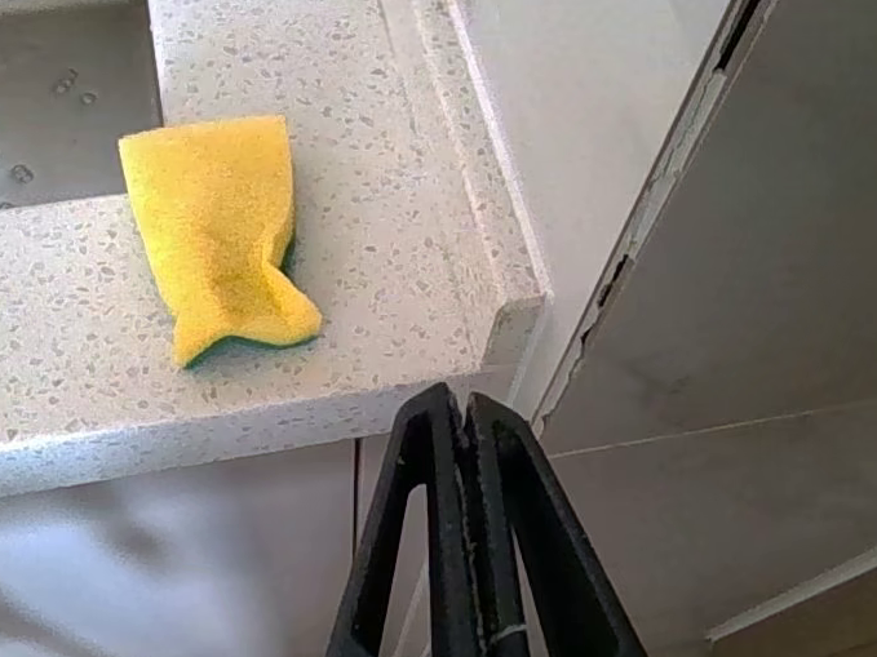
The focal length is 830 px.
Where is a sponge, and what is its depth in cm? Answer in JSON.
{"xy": [225, 238], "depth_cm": 27.4}
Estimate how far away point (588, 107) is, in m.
0.22
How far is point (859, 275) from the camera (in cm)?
24.4
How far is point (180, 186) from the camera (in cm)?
27.8
